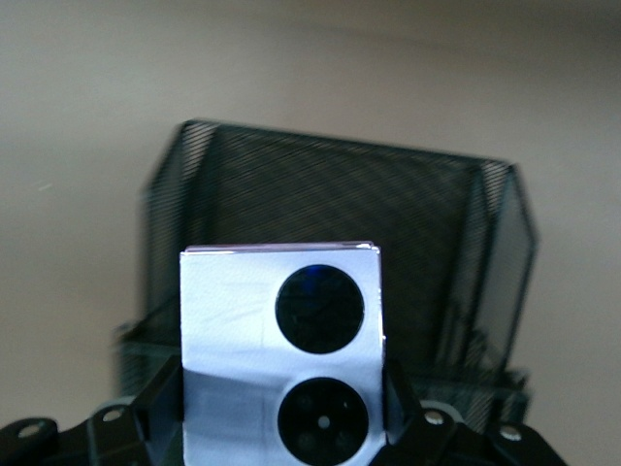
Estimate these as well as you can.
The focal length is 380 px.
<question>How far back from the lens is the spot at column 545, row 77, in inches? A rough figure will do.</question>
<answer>13 inches.</answer>
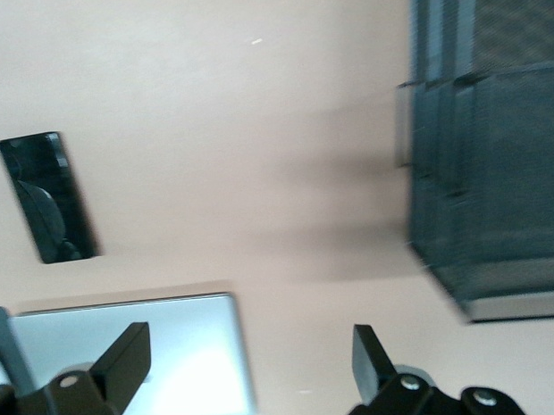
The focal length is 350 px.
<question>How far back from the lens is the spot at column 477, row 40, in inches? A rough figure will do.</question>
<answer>14 inches.</answer>
